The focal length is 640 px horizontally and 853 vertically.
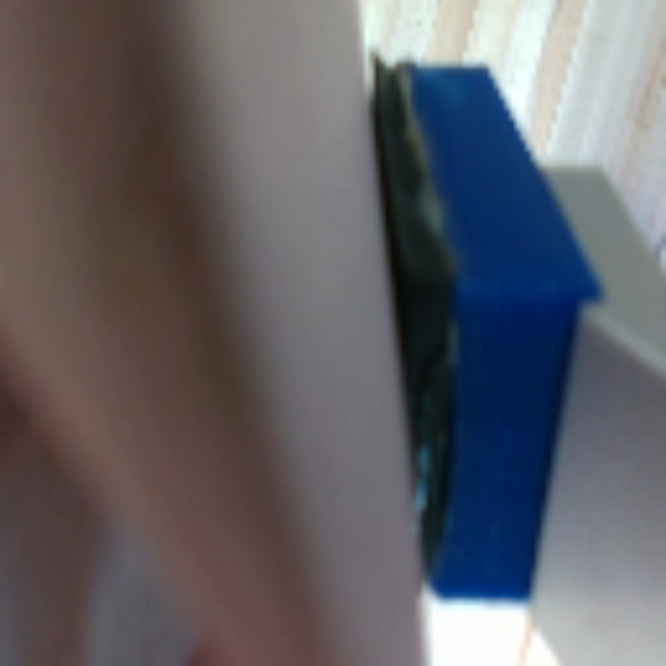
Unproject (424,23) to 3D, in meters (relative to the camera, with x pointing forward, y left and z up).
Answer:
(0.560, -0.078, 0.200)

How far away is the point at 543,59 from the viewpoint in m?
0.585

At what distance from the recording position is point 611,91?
0.602 meters

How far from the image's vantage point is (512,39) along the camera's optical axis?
576 millimetres

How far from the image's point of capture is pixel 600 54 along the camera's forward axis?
1.949 ft

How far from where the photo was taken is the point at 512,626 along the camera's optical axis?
67.6cm

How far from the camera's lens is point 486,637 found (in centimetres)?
67.3

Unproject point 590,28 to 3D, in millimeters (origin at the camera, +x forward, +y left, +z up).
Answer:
(588, -233, 206)

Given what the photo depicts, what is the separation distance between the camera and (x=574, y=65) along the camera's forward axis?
0.591 metres

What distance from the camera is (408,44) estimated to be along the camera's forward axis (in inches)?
22.05

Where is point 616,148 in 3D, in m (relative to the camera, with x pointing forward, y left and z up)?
(0.613, -0.267, 0.130)

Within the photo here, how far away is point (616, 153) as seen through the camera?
61.4 centimetres
